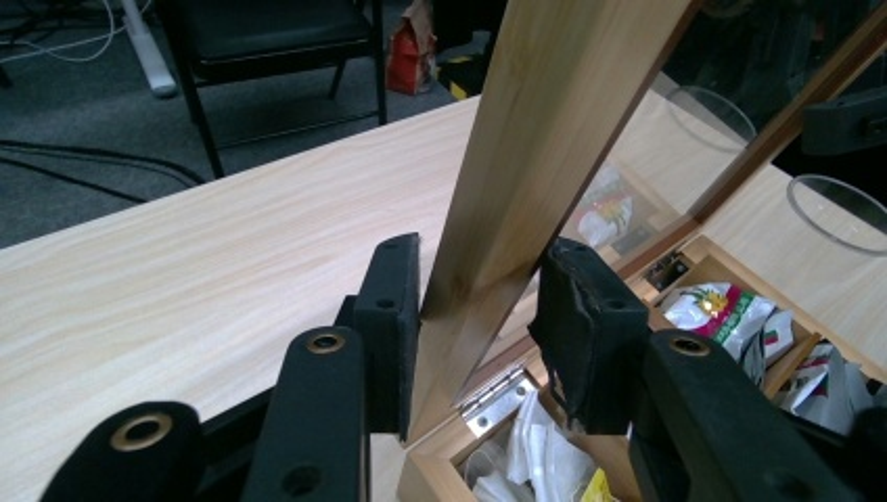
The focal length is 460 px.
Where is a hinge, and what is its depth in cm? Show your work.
Position in the image: (501, 396)
Endpoints: (487, 386), (508, 414)
Apparent span = √((508 - 487)² + (414 - 386)²) = 35 px
True span ≈ 1.5 cm
Depth = focal length × true span / apparent span = 460 × 1.5 / 35 = 19.7 cm
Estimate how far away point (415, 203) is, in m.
0.375
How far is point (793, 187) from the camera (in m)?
0.304
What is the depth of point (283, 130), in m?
1.369
